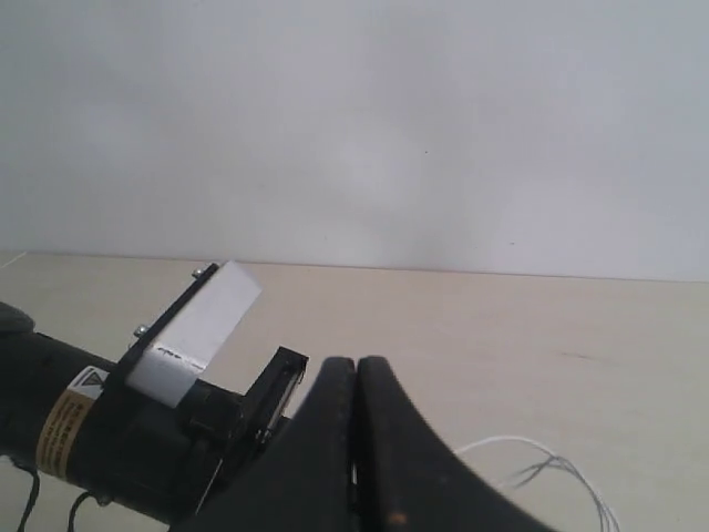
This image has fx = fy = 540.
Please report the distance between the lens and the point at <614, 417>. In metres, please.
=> I'd estimate 0.489 meters.
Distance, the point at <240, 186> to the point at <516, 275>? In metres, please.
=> I get 0.398 meters.
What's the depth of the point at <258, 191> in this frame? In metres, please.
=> Maybe 0.774 meters.
